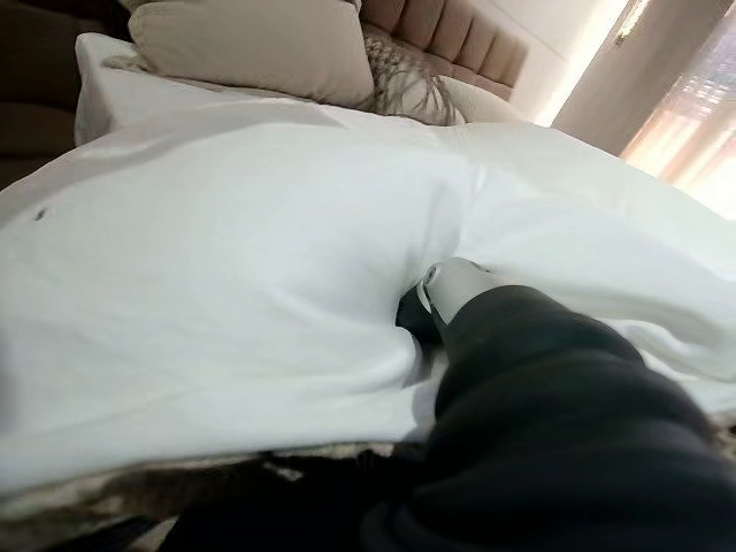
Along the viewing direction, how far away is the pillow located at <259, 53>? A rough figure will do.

It's about 78 centimeters away.

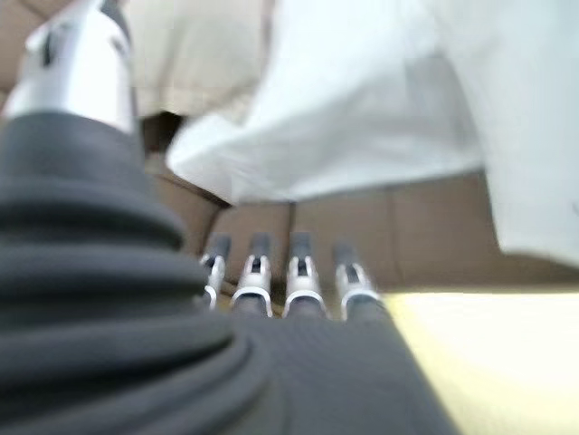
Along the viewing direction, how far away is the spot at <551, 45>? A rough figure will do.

It's about 24 centimeters away.

